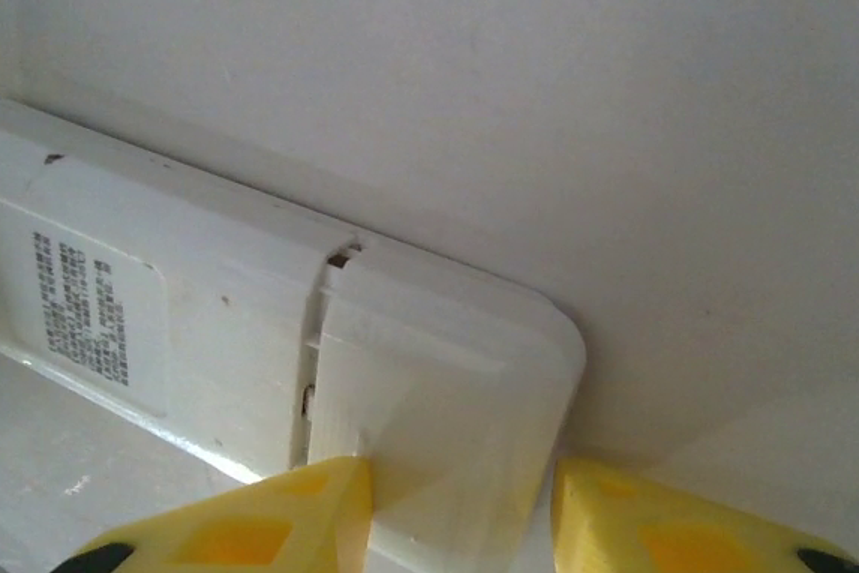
Right now, the battery cover at pixel [429, 393] is 2 centimeters from the gripper tips.
